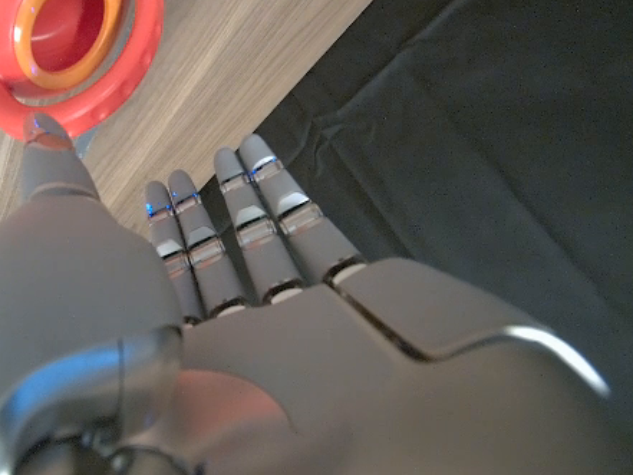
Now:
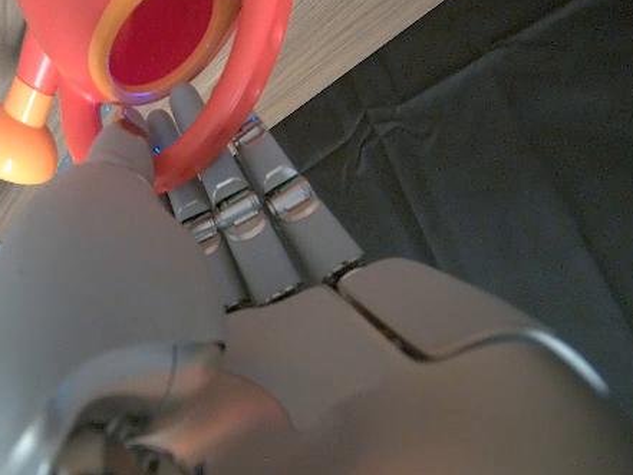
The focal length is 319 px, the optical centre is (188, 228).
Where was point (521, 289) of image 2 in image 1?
[478, 247]
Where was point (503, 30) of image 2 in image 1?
[406, 34]
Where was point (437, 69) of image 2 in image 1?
[362, 74]
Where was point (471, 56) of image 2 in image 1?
[387, 59]
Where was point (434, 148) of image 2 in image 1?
[375, 140]
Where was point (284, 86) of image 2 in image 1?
[237, 112]
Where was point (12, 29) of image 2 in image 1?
out of view
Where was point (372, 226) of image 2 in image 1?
[339, 220]
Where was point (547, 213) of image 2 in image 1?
[480, 175]
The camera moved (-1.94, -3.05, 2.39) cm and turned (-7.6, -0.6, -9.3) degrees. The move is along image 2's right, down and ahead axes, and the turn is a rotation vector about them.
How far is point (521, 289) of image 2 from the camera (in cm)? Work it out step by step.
Match in image 1: (478, 247)
Lens distortion: small
With the camera's turn undone = (478, 247) rotated by (7.6, 0.6, 9.3) degrees = (478, 252)
Disparity in x = 478 - 521 = -43 px
Pixels from centre = 478 - 188 = 290 px
Depth = (focal length * move right - pixels from centre * move ahead) / disparity = (319 * (-1.94) - 290 * 2.39) / (-43) = (-618.86 - 693.1) / (-43) = -1311.96 / (-43) = 30.5 cm
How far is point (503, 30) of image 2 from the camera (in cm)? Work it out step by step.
Match in image 1: (406, 34)
Lens distortion: small, but non-square pixels can throw off triangulation
Depth by eye ~ 30.7 cm
